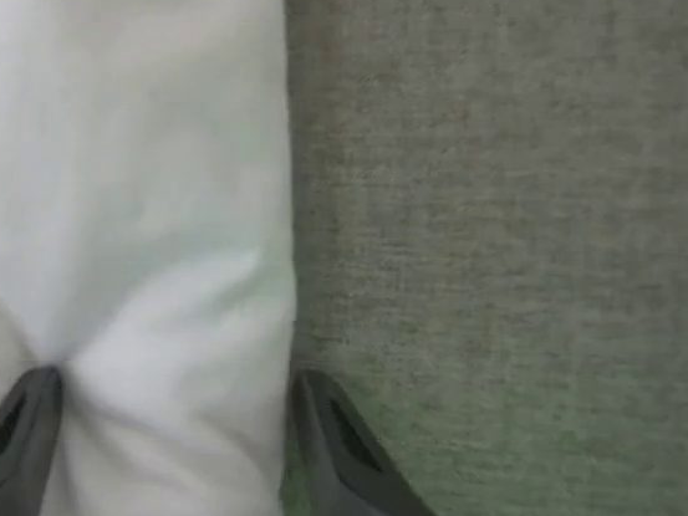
### From the viewpoint of this shot, is the point at (443, 269) under 53 mm away? Reply YES or NO.
NO

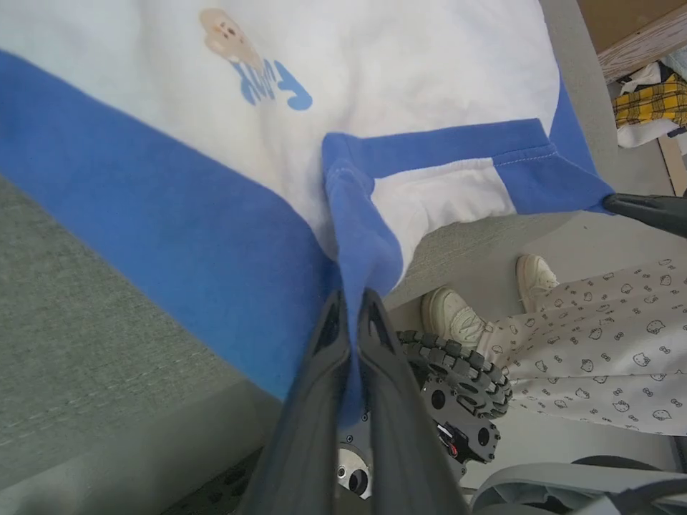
### From the viewpoint of this shot, is the point at (24, 252) under 51 mm away? Reply YES or NO.
NO

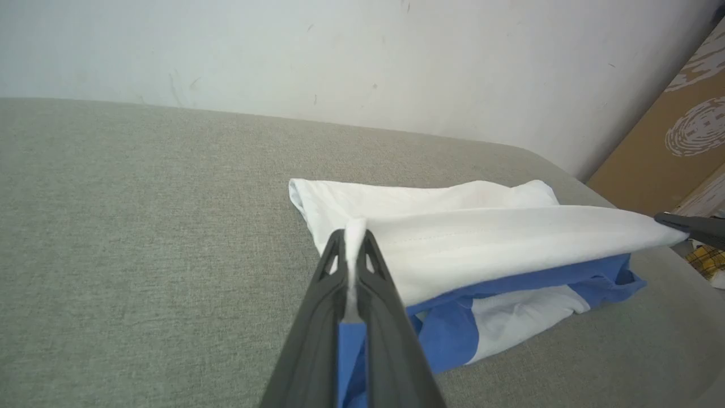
### From the viewpoint of this shot, is the point at (93, 250) under 99 mm away? Reply YES or NO.
NO

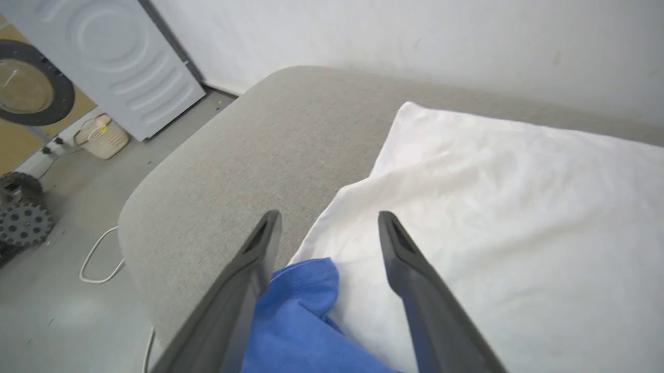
### From the viewpoint of this shot, is the pale basket at pixel (101, 137) under 3000 mm away? Reply YES or NO.
YES

